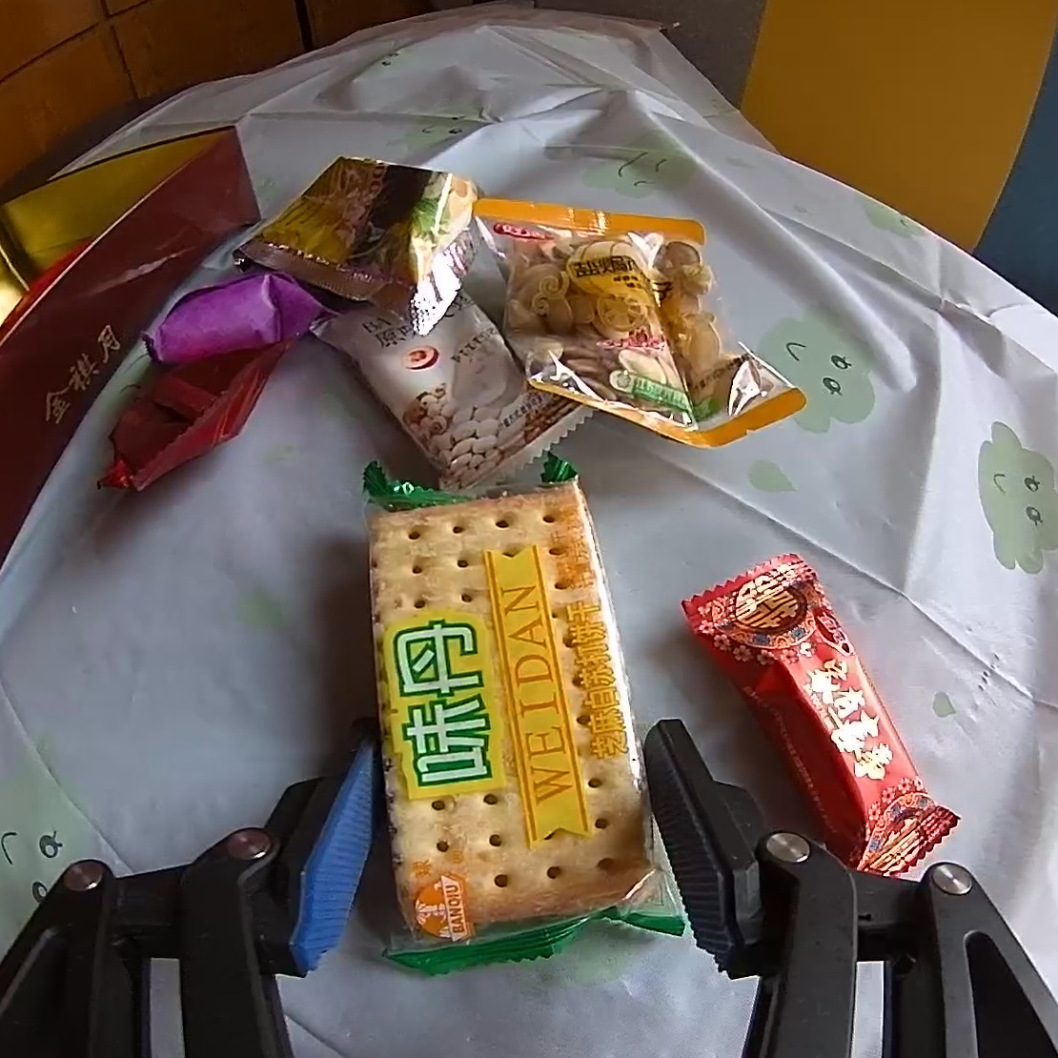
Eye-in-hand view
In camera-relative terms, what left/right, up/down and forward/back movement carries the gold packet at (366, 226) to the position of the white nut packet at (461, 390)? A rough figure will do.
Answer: Right by 0.03 m; down by 0.07 m; back by 0.02 m
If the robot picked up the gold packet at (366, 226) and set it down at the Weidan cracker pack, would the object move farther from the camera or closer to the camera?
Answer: Closer
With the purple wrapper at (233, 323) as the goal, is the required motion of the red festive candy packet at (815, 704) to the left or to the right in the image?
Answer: Left
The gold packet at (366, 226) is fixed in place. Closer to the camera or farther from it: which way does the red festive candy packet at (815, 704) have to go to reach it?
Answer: Farther
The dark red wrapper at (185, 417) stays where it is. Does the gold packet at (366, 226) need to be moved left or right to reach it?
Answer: Left
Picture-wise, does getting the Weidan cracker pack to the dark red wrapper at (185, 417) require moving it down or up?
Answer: Up
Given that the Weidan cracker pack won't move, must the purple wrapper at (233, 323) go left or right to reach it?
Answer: Right
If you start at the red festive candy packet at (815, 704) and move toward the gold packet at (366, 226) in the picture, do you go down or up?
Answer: Up
